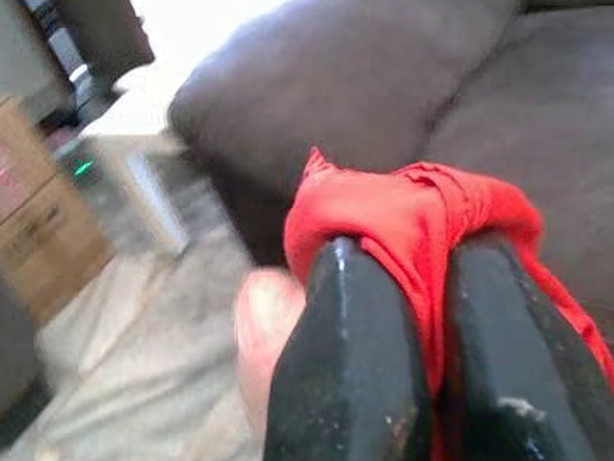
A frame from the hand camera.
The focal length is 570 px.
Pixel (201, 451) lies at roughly 88.3 centimetres from the camera.
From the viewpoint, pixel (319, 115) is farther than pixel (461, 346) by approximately 47.9 centimetres.
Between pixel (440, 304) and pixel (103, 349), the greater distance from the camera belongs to pixel (103, 349).
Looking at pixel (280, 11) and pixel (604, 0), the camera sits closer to pixel (280, 11).
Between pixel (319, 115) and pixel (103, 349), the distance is 75.3 centimetres.
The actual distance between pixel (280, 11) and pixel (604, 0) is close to 48.2 centimetres.
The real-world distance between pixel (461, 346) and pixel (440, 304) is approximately 0.7 centimetres.
